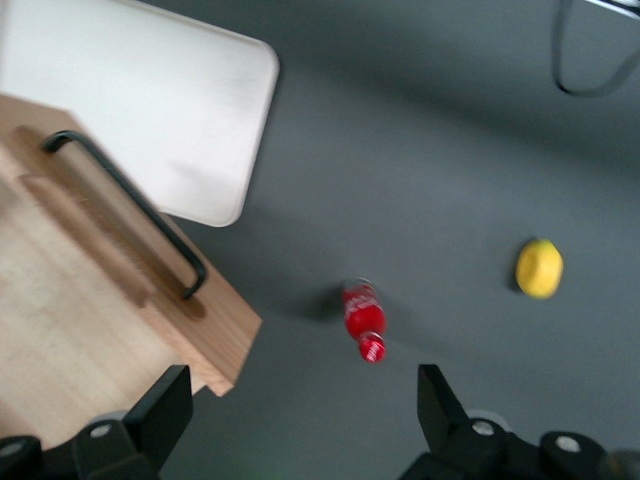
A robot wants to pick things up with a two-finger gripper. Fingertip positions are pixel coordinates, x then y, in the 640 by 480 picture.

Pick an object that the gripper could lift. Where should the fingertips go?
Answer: [[349, 344], [389, 334]]

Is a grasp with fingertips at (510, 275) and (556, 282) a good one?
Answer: Yes

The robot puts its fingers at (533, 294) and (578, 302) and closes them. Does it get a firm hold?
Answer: No

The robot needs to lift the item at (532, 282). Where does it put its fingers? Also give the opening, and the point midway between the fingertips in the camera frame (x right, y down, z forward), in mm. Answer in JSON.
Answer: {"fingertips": [[512, 261], [562, 268]], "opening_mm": 79, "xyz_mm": [321, 38, 577]}

